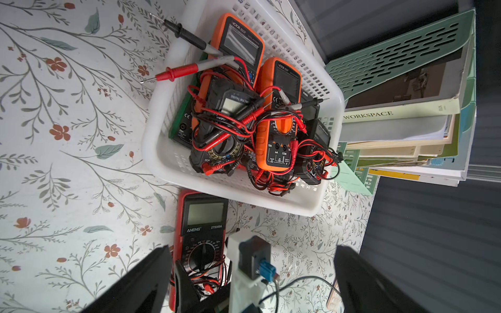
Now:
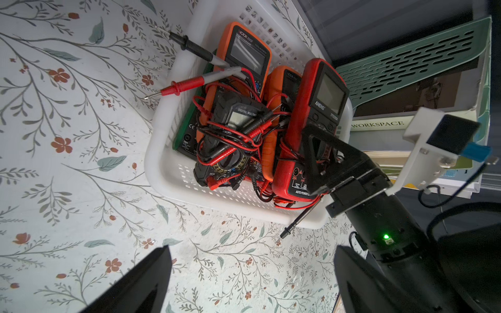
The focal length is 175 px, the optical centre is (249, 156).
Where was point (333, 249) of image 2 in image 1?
[327, 239]
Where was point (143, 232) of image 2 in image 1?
[141, 219]
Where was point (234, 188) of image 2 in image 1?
[229, 174]
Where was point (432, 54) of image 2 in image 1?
[419, 46]
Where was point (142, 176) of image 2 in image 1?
[140, 164]
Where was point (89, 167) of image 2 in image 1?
[87, 155]
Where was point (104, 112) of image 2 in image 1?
[101, 101]
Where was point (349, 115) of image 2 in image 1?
[341, 107]
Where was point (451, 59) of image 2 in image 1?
[437, 50]
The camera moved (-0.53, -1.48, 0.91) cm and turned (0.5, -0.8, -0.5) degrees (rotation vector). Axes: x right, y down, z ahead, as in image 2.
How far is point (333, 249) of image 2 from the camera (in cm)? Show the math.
Match in image 1: (327, 239)
Lens distortion: small, but non-square pixels can throw off triangulation
Depth by eye ≈ 57.4 cm
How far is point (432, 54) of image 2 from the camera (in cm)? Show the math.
Match in image 1: (419, 46)
Lens distortion: small, but non-square pixels can throw off triangulation
Depth by eye ≈ 32.9 cm
